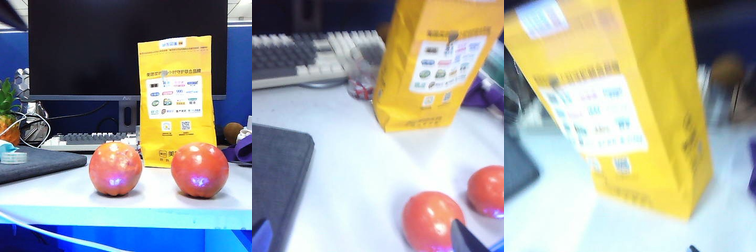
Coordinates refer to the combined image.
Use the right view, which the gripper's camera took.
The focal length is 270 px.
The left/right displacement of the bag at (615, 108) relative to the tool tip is 1.4 cm right.
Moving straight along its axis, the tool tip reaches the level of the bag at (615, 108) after 18.9 cm.
